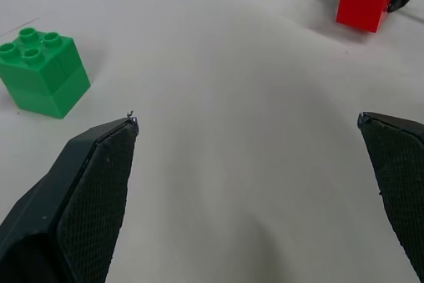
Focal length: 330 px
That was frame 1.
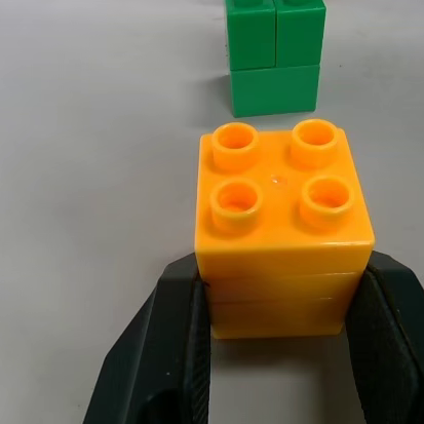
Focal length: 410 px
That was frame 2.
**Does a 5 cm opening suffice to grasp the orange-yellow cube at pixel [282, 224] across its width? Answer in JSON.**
{"result": true}

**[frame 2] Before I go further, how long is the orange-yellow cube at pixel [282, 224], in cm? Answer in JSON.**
{"result_cm": 4.7}

